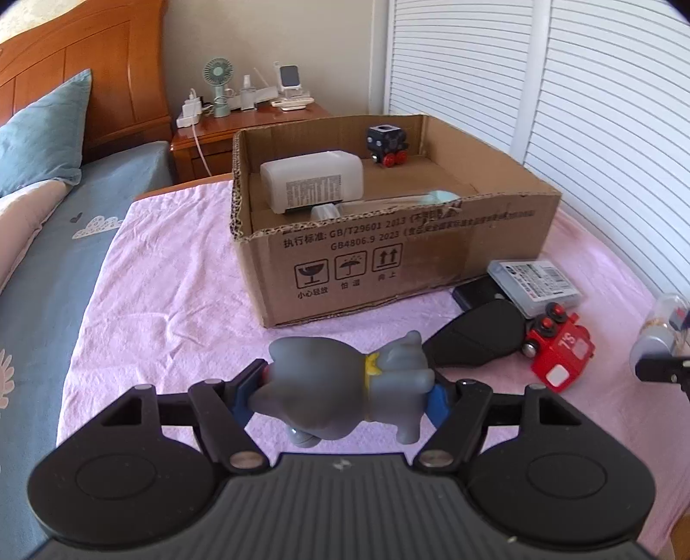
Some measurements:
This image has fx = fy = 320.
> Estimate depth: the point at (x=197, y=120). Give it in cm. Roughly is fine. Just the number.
84
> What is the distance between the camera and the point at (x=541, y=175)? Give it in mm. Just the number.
551
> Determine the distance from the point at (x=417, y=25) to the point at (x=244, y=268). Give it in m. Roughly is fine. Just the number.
1.12
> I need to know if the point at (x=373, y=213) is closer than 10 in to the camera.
Yes.
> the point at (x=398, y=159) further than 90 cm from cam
No.
